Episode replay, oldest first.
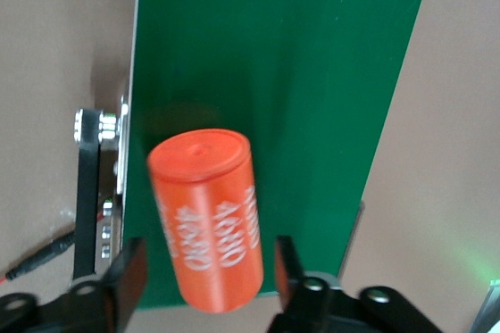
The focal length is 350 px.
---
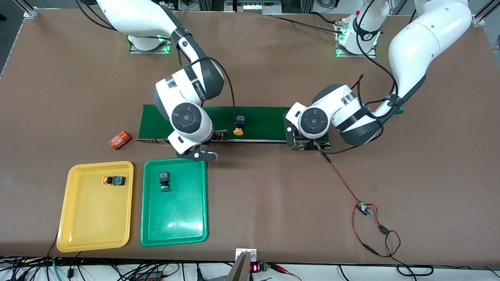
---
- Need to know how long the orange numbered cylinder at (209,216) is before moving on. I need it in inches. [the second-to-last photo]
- 3 inches.
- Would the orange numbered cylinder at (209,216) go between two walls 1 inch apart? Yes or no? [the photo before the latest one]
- No.
